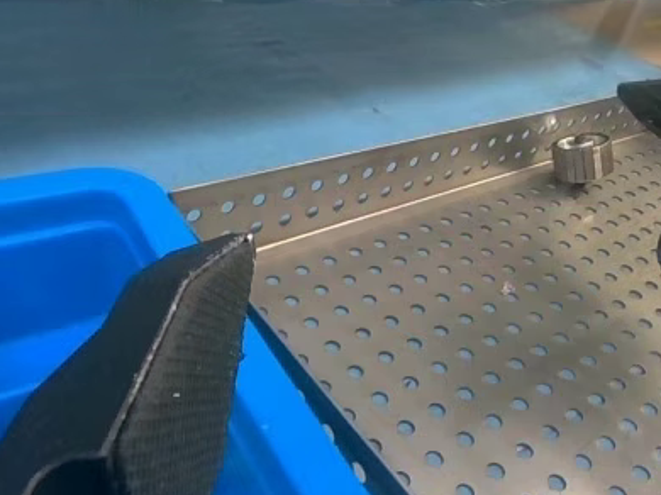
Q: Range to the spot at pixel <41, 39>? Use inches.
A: 17.5 inches.
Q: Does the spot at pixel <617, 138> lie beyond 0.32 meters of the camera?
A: Yes.
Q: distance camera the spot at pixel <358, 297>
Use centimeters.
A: 28.0 centimeters.
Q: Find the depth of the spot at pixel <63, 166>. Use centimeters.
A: 32.8 centimeters.
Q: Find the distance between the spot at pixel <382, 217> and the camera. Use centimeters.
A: 33.1 centimeters.
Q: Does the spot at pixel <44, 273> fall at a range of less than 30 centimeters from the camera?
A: Yes.
